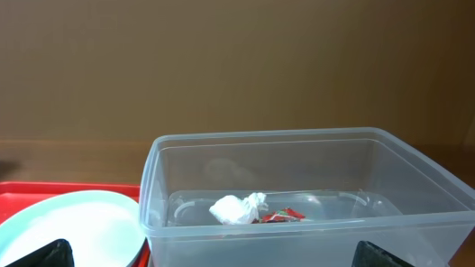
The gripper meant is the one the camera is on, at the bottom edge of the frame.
1. Current distance from fingertips to the white tissue wad?
The white tissue wad is 27.3 cm away.
2. If the hand keeps moving straight where it points, how far until the fingertips are level with the plate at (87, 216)?
I'd say 24.3 cm.
3. What direction, left or right, puts the gripper in line with the plate?
Left, judging by the image.
